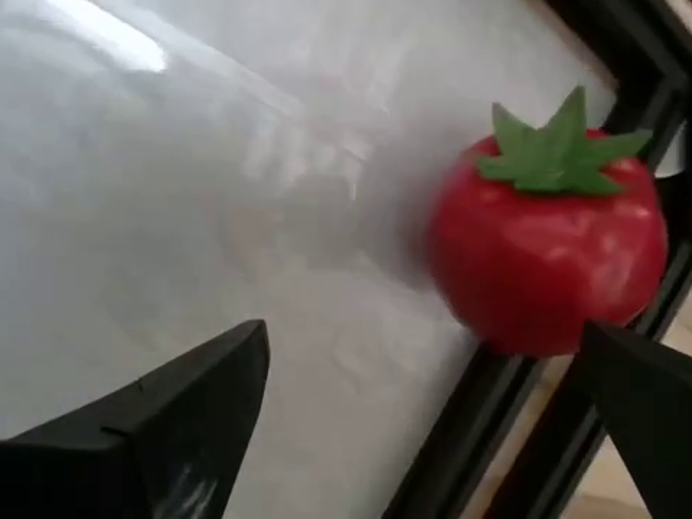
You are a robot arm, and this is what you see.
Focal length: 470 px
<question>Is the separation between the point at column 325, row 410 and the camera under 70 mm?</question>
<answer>No</answer>
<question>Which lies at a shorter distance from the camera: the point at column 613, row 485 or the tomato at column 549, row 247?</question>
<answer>The tomato at column 549, row 247</answer>
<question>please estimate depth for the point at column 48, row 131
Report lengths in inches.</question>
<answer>4.8 in</answer>
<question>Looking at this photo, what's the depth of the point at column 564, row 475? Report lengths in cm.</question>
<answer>18.5 cm</answer>
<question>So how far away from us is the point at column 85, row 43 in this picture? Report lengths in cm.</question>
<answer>12.0 cm</answer>
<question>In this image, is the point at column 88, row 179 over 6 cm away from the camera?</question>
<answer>Yes</answer>
